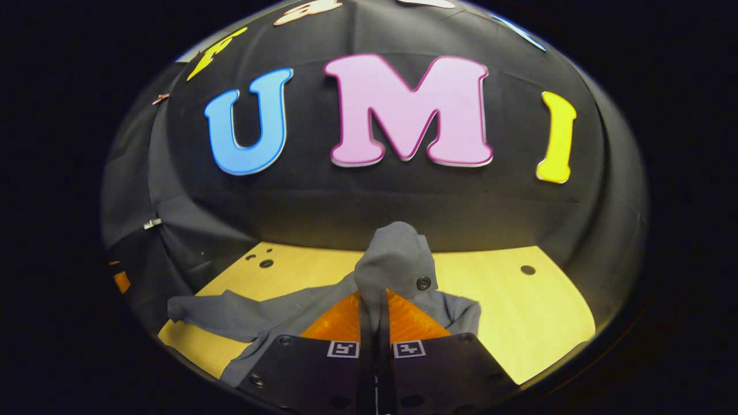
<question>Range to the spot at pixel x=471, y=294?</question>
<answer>roughly 14.1 inches</answer>
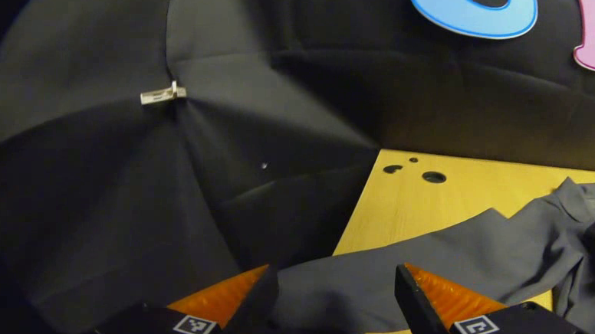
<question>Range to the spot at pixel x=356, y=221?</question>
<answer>roughly 13.9 inches</answer>
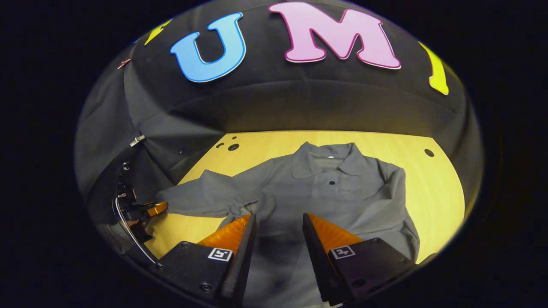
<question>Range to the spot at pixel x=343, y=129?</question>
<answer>roughly 20.3 inches</answer>
